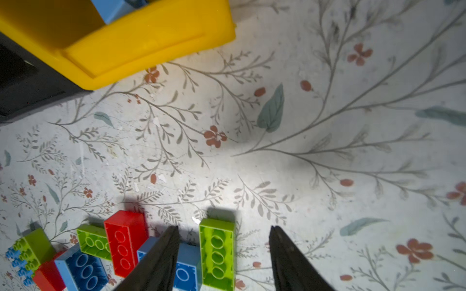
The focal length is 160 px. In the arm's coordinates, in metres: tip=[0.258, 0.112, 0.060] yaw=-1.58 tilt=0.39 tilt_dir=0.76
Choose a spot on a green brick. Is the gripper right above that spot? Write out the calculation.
Green brick: at (216, 230)
Spot straight below the gripper: (243, 193)
Gap right in the picture ≈ -0.023 m
Gap up in the picture ≈ -0.035 m
Picture right, in the arm's axes = (cos(yaw), sin(yaw)) = (cos(-1.58), sin(-1.58)) = (-0.009, -1.000)
Picture up, in the arm's axes = (-sin(yaw), cos(yaw)) = (1.000, -0.009)
Move = gap right · picture right + gap up · picture up = -0.023 · (-0.009, -1.000) + (-0.035) · (1.000, -0.009) = (-0.035, 0.023) m
Target = tip + move = (0.258, 0.112) + (-0.035, 0.023) = (0.223, 0.135) m
Length of the move = √((-0.035)² + 0.023²) = 0.042 m
Lined up (within 0.02 m)? 0.042 ≥ 0.02, so no
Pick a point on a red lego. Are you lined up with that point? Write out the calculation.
Red lego: at (125, 225)
Spot straight below the gripper: (243, 193)
Gap right in the picture ≈ -0.110 m
Gap up in the picture ≈ -0.037 m
Picture right, in the arm's axes = (cos(yaw), sin(yaw)) = (cos(-1.58), sin(-1.58)) = (-0.009, -1.000)
Picture up, in the arm's axes = (-sin(yaw), cos(yaw)) = (1.000, -0.009)
Move = gap right · picture right + gap up · picture up = -0.110 · (-0.009, -1.000) + (-0.037) · (1.000, -0.009) = (-0.036, 0.110) m
Target = tip + move = (0.258, 0.112) + (-0.036, 0.110) = (0.222, 0.222) m
Length of the move = √((-0.036)² + 0.110²) = 0.116 m
Lined up (within 0.02 m)? 0.116 ≥ 0.02, so no
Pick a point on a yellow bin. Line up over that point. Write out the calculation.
Yellow bin: at (96, 52)
Spot straight below the gripper: (243, 193)
Gap right in the picture ≈ -0.089 m
Gap up in the picture ≈ 0.099 m
Picture right, in the arm's axes = (cos(yaw), sin(yaw)) = (cos(-1.58), sin(-1.58)) = (-0.009, -1.000)
Picture up, in the arm's axes = (-sin(yaw), cos(yaw)) = (1.000, -0.009)
Move = gap right · picture right + gap up · picture up = -0.089 · (-0.009, -1.000) + 0.099 · (1.000, -0.009) = (0.100, 0.088) m
Target = tip + move = (0.258, 0.112) + (0.100, 0.088) = (0.358, 0.200) m
Length of the move = √(0.100² + 0.088²) = 0.133 m
Lined up already (within 0.02 m)? 0.133 ≥ 0.02, so no
